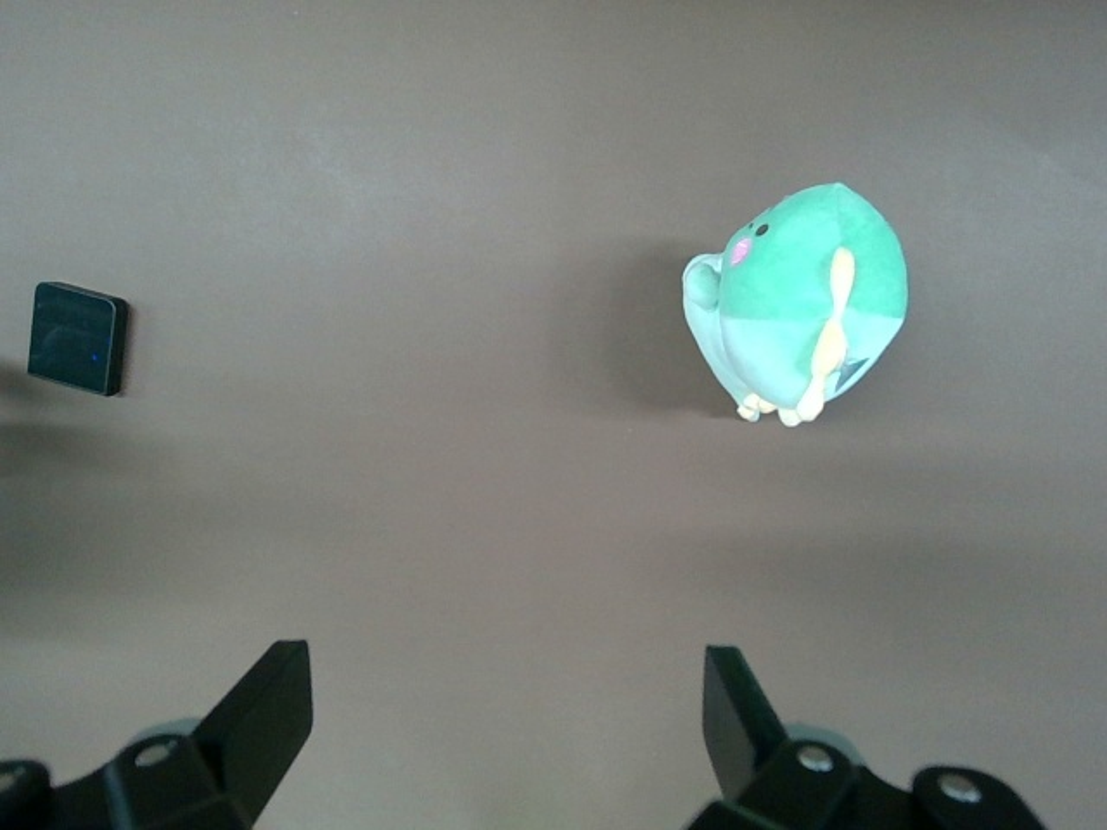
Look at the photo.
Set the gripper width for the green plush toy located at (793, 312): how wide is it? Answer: Around 4.2 inches, I'd say.
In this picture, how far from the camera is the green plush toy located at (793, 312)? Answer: Estimated at 14.1 inches.
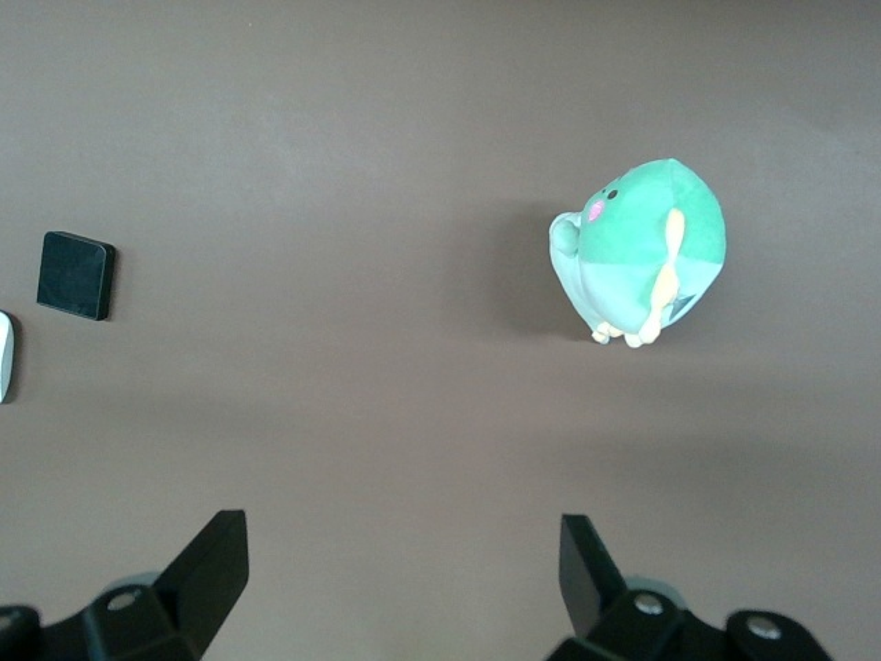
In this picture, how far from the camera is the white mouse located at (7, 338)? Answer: Estimated at 23.4 inches.
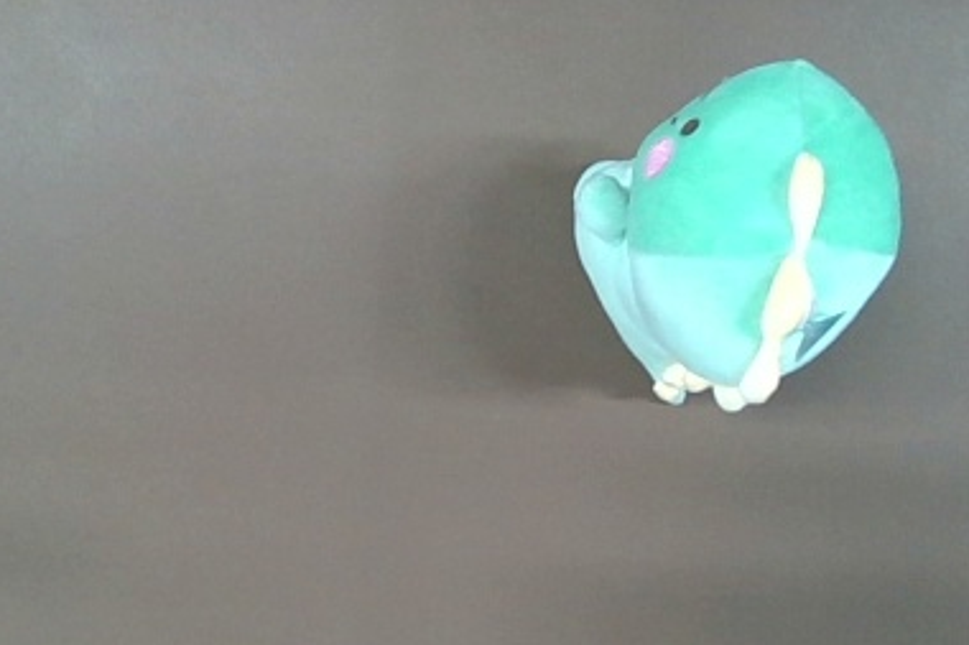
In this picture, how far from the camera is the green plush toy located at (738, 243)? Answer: Estimated at 14.3 inches.
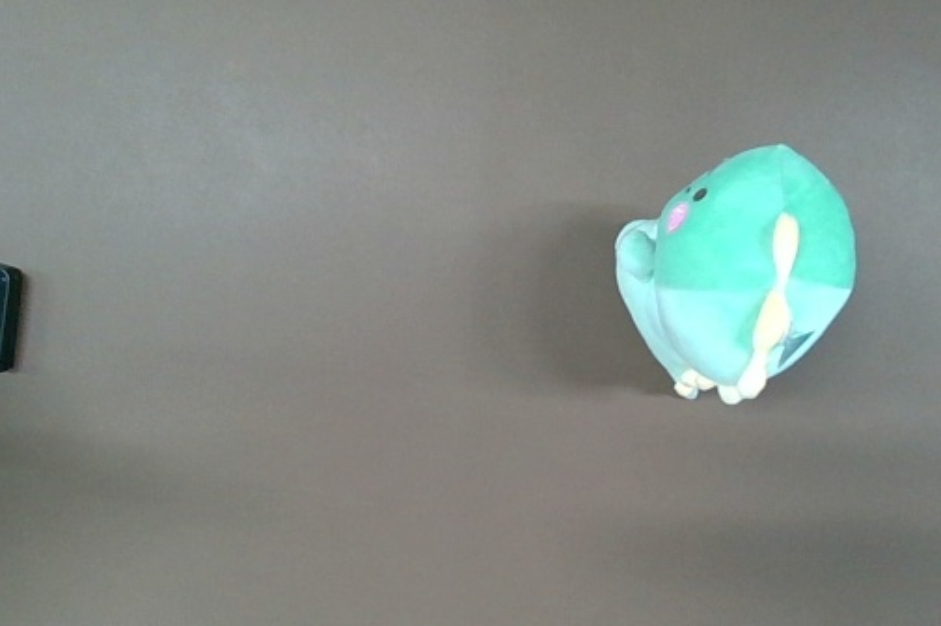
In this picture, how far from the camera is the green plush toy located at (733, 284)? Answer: Estimated at 14.2 inches.
